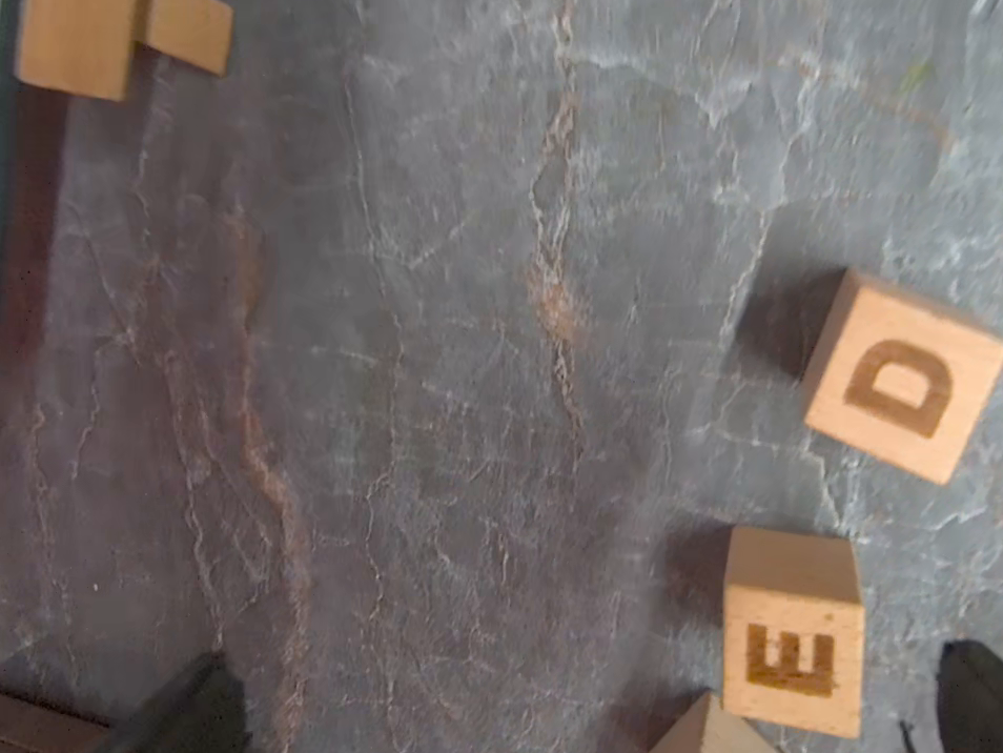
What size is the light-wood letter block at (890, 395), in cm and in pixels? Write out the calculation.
Actual span ≈ 3.1 cm
Edge pixels: (866, 452), (932, 301)
Span in pixels = sqrt((932 - 866)^2 + (452 - 301)^2) = 165 px
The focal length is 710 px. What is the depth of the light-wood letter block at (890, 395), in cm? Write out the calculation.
Distance = focal length * actual span / span in pixels = 710 * 3.1 / 165 = 13.3 cm
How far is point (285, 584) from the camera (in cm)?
22.9
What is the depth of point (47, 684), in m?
0.267
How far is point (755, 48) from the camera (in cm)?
16.8
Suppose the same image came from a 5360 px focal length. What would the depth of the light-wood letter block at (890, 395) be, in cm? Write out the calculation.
Distance = focal length * actual span / span in pixels = 5360 * 3.1 / 165 = 100.7 cm
